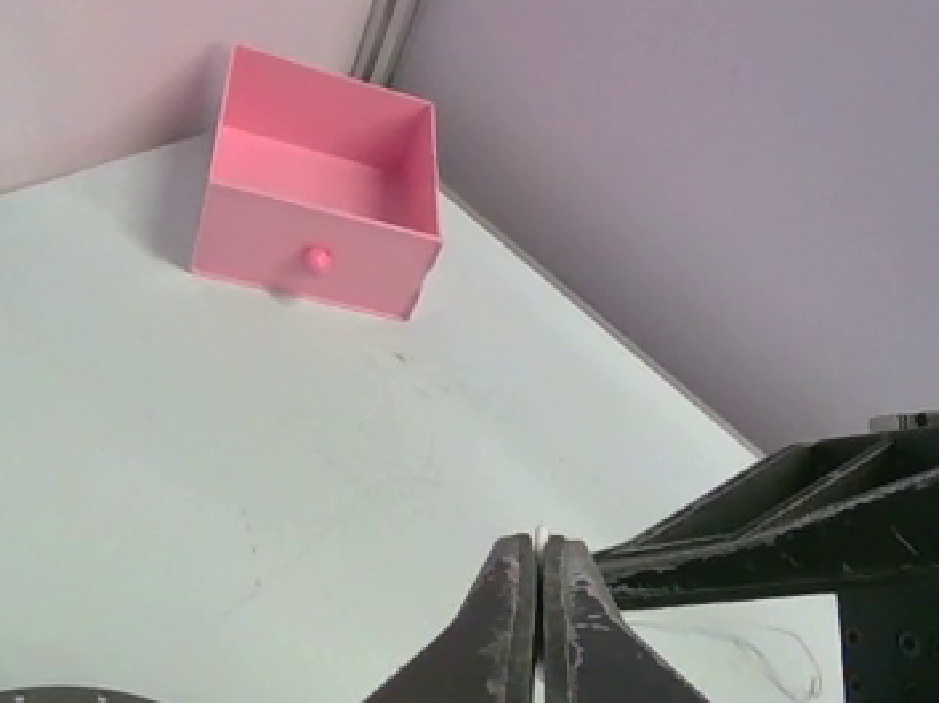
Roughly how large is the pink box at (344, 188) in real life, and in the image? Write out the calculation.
Actual span ≈ 17.3 cm
Edge pixels: (212, 159), (438, 209)
Apparent span = √((438 - 212)² + (209 - 159)²) = 231 px
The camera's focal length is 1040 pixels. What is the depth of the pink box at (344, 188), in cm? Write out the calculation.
Depth = focal length × actual span / apparent span = 1040 × 17.3 / 231 = 77.9 cm
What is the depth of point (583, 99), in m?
0.814
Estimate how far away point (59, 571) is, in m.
0.511
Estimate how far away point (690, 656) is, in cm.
64.4
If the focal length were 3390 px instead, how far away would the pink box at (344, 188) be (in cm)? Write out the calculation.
Depth = focal length × actual span / apparent span = 3390 × 17.3 / 231 = 253.9 cm
